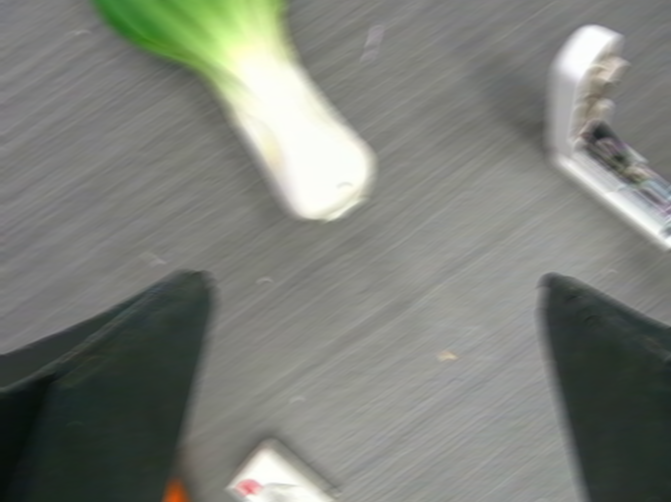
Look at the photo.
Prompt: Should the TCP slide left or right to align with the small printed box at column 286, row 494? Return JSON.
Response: {"estimate": "left"}

